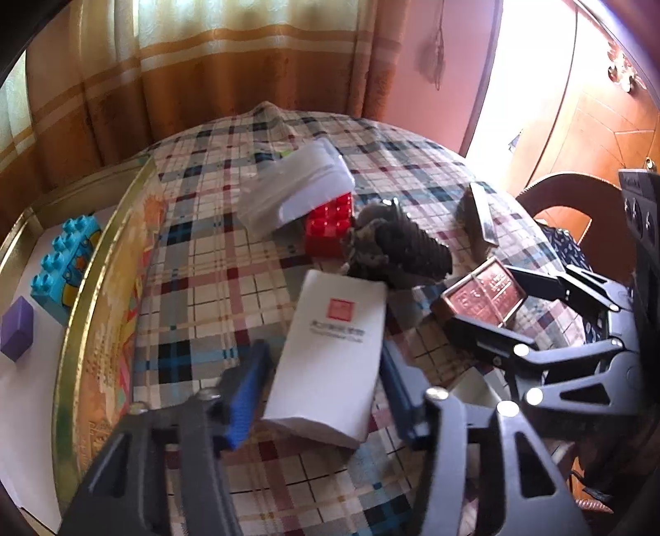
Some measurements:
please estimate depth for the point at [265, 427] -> ~10.0 cm
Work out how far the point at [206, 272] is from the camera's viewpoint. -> ~15.3 cm
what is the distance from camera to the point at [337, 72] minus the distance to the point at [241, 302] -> ~31.6 cm
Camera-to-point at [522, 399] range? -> ~6.5 cm
